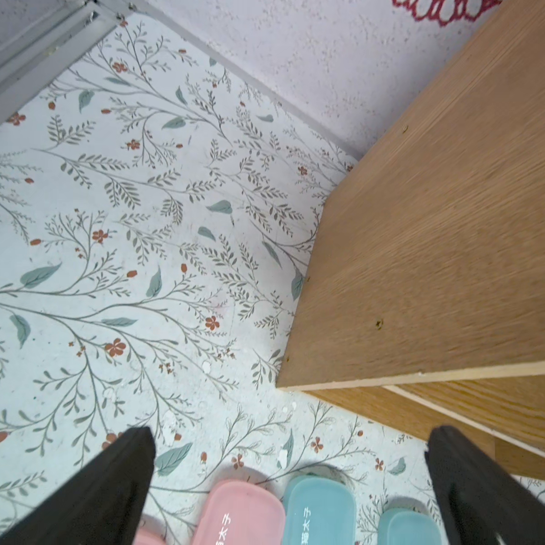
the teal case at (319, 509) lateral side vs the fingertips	Right
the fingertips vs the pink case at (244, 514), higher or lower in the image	Higher
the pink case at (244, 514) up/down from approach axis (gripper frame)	20.4 centimeters down
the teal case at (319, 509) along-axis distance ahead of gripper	9.7 centimeters
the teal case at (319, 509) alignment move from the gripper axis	1.8 centimeters to the right and 22.9 centimeters down
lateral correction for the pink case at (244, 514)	Left
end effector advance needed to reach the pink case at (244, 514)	8.2 centimeters
